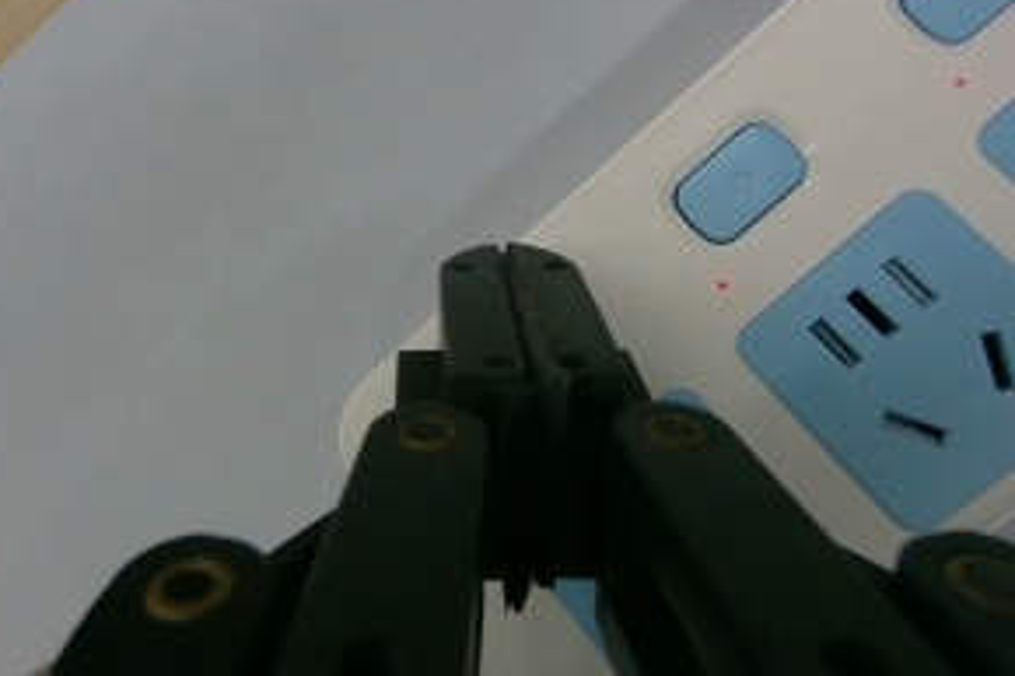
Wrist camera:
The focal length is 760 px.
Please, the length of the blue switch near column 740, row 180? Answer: Roughly 1.9 cm.
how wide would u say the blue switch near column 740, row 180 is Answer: Roughly 1.2 cm.
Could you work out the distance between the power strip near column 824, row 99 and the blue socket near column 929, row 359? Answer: Roughly 3.8 cm.
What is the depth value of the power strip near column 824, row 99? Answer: Roughly 10.9 cm.
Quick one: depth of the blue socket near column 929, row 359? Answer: Roughly 10.1 cm.
